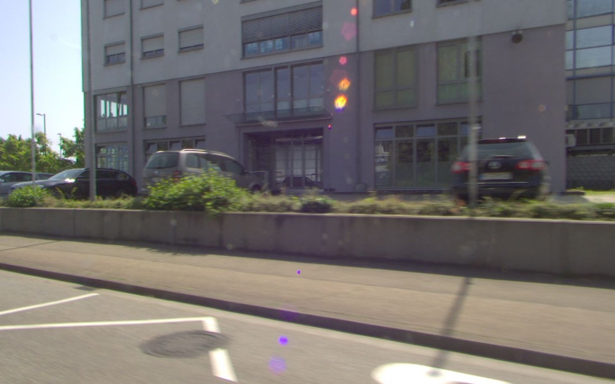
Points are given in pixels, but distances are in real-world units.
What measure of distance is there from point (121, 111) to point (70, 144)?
49.2ft

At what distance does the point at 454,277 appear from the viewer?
7.00 metres

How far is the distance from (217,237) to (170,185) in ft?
8.44

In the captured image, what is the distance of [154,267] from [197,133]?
18.6m

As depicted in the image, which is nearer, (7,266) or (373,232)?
(373,232)

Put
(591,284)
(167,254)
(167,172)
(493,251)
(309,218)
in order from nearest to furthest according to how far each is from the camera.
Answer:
1. (591,284)
2. (493,251)
3. (309,218)
4. (167,254)
5. (167,172)

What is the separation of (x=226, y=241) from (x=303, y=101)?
565 inches

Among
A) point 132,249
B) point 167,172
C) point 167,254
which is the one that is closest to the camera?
point 167,254

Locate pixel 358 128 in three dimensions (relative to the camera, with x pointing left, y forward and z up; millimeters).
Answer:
(-2481, 21546, 2964)

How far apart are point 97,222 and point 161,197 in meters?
2.53

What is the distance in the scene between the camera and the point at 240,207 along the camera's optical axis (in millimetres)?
10394

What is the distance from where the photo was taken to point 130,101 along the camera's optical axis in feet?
93.4

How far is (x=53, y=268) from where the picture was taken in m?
8.58

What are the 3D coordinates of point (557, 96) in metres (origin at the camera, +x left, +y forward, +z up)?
(-10.13, 17.99, 3.73)

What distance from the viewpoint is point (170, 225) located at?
1110cm

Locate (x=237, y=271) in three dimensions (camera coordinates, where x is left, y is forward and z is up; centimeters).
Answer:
(125, 790, -136)

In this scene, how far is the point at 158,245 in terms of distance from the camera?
36.3 ft

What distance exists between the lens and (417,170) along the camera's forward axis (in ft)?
68.1

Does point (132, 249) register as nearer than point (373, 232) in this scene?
No

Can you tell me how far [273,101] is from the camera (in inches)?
945

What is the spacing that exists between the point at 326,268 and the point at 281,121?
1647 cm

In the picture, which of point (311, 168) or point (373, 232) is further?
point (311, 168)

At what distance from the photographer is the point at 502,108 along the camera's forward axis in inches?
743
